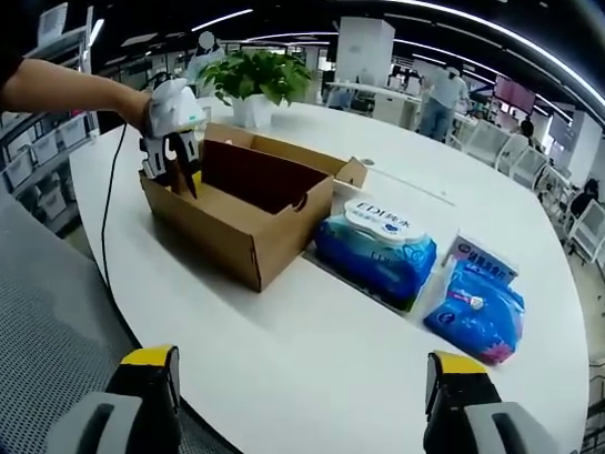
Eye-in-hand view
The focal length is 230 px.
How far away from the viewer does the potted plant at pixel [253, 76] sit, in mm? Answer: 627
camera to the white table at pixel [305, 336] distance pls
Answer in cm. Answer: 22.4
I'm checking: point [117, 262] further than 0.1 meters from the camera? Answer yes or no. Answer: Yes.
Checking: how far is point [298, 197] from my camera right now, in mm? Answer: 354
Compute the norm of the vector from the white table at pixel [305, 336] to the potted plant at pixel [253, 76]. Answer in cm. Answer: 74.1
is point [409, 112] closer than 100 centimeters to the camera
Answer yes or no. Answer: No.
